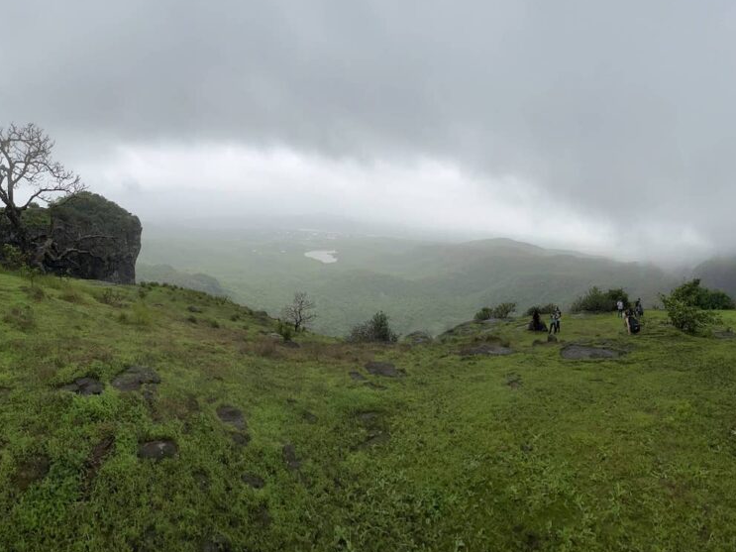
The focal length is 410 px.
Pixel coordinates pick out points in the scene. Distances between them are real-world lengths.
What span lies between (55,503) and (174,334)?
45.5 feet

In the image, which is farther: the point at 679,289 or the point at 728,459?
the point at 679,289

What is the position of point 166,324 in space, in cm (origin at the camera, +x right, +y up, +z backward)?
(-1099, -260, -2448)

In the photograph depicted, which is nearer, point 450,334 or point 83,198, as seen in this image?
point 450,334

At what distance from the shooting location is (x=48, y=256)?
37.5m

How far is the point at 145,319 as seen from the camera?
22.2 metres

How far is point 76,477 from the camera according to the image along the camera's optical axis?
928 cm

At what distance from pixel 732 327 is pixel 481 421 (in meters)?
27.8

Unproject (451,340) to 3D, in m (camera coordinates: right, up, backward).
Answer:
(6.81, -4.99, -32.28)

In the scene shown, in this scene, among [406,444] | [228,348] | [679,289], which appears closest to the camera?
[406,444]

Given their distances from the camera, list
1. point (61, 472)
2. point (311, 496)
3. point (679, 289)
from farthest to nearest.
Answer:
point (679, 289) > point (311, 496) > point (61, 472)

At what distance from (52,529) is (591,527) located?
1079 centimetres

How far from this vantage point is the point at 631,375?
59.4ft

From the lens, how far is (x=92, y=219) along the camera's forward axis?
188 ft

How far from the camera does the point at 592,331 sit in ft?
92.9

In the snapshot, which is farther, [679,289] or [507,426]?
[679,289]

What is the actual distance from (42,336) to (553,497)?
16.4 metres

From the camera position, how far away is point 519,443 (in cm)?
1297

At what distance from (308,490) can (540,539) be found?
18.6 ft

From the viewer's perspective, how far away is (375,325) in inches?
1740

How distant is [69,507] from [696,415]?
17438 millimetres

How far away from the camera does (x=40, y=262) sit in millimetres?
28283

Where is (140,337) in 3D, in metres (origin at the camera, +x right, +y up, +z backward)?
(-9.51, -2.53, -18.82)
